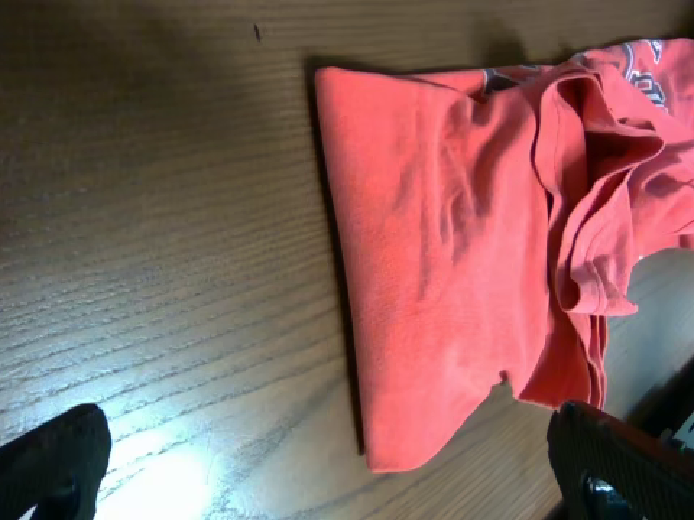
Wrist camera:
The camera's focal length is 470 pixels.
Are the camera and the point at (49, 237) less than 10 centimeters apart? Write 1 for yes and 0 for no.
0
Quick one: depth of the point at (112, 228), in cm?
15.5 centimeters.
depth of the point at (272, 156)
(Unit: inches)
7.4 inches.
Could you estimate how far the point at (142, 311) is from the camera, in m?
0.163 meters.
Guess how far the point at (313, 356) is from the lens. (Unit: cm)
20.9 centimeters.
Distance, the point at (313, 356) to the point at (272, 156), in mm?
88 millimeters.
